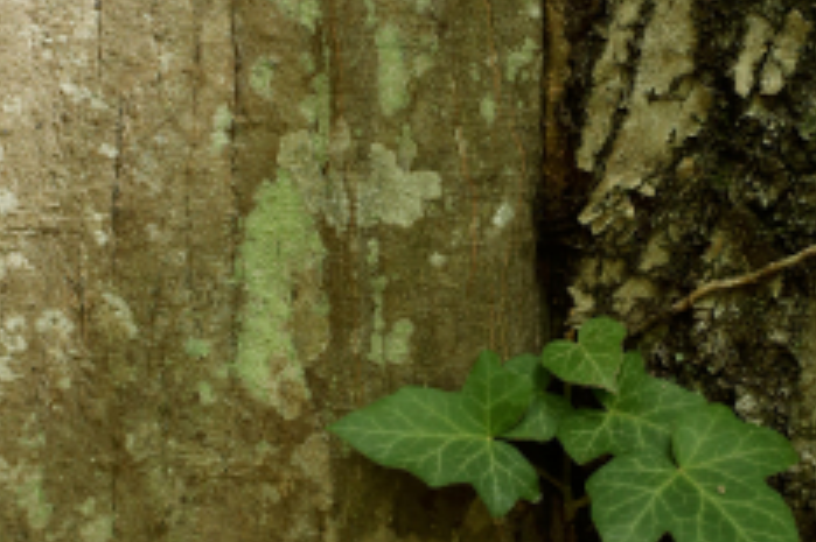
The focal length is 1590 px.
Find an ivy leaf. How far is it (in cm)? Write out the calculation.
Pixel: (705, 501)
Endpoints: (593, 477), (793, 522)
Size in pixels = √((793 − 593)² + (522 − 477)²) = 205 px
Actual size ≈ 4.9 cm
Distance from the camera = focal length × actual size / size in pixels = 1590 × 4.9 / 205 = 38.0 cm
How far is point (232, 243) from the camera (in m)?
0.399
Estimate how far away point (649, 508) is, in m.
0.382
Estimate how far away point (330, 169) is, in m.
0.402
